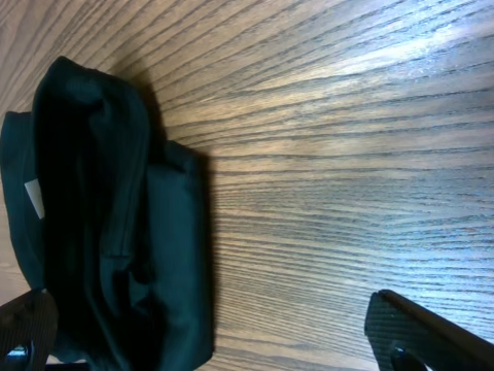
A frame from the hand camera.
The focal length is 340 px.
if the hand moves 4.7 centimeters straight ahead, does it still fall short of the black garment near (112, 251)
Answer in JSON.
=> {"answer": true}
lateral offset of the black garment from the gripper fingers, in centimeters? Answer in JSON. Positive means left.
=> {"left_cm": 6.7}
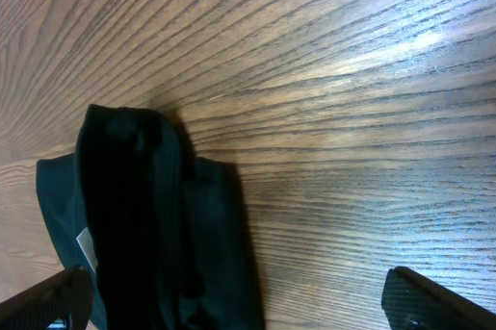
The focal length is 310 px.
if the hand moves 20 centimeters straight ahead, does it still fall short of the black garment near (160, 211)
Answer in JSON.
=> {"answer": false}
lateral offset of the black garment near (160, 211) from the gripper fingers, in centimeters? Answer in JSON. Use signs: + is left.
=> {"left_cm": 5.4}
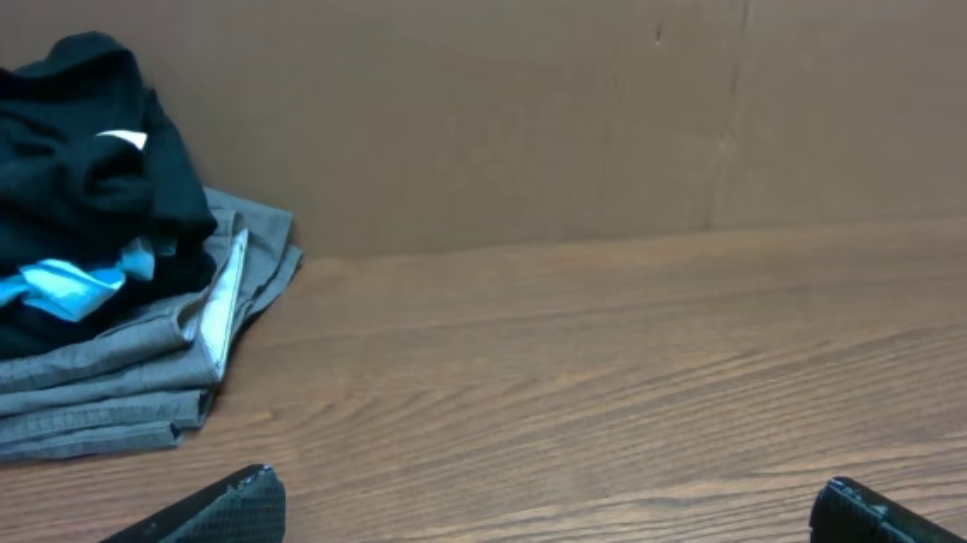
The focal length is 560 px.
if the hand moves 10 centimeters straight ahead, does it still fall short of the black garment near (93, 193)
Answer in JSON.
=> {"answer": true}
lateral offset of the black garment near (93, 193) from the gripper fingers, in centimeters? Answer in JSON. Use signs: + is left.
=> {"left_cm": 26.7}
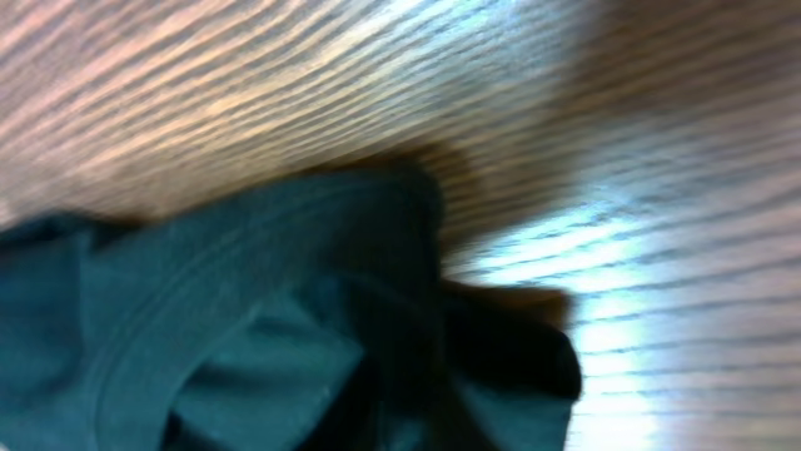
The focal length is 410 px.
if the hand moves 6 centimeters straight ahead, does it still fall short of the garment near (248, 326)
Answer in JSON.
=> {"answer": false}
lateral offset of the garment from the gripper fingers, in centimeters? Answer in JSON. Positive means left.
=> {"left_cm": 4.4}
